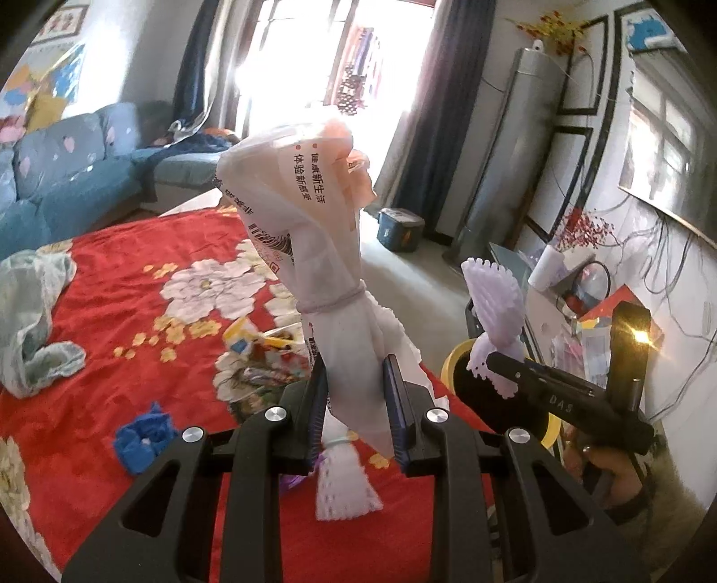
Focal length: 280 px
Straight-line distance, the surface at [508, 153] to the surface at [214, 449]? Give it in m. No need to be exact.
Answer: 2.0 m.
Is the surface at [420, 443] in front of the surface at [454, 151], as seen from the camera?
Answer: Yep.
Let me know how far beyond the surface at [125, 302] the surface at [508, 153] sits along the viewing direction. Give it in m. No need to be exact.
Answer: 1.1 m.
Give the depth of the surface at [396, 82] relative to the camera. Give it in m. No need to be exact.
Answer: 2.1 m.
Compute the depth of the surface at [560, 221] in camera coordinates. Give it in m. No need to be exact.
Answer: 1.3 m.
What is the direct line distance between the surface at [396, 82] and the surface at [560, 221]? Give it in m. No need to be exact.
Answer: 2.1 m.
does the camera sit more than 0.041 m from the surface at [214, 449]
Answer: Yep.
